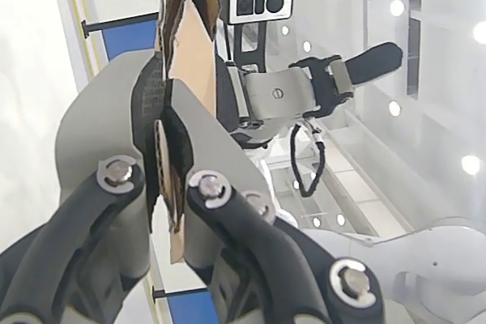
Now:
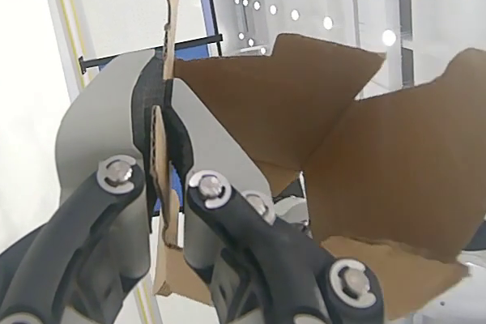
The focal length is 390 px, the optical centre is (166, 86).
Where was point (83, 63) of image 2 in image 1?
[85, 27]
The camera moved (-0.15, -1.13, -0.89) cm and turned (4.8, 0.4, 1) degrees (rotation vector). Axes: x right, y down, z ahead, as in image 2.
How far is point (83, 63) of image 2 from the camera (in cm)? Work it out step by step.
Match in image 1: (85, 27)
Lens distortion: small
Without the rotation = (85, 27) rotated by (-4.8, -0.4, -1) degrees = (82, 61)
Disparity in y = 61 − 63 = -2 px, too small to triangulate
Depth ≈ 313.4 cm
